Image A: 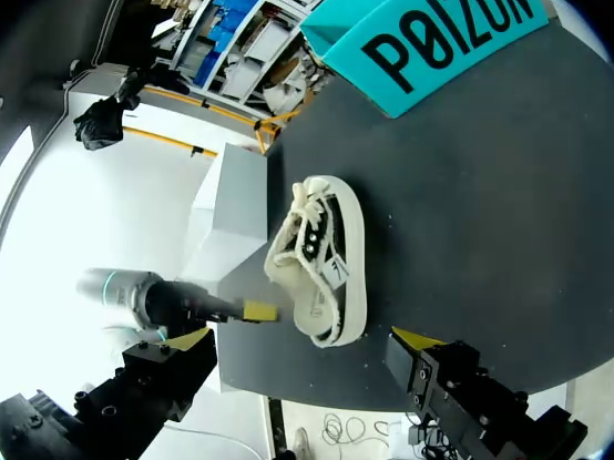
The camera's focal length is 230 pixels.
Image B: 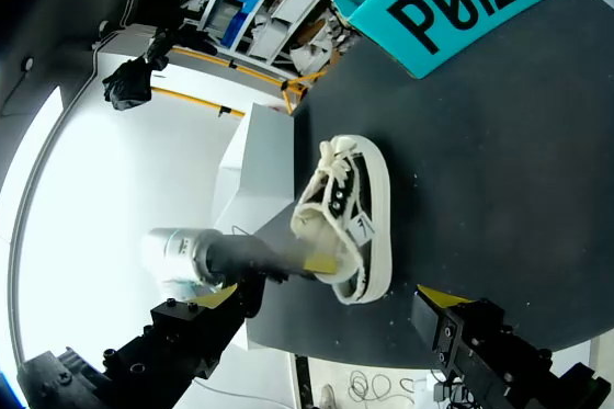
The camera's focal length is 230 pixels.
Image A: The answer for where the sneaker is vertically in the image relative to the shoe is up.
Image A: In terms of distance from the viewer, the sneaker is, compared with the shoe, closer.
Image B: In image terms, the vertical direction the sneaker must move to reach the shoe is down.
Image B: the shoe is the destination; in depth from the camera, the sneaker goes farther
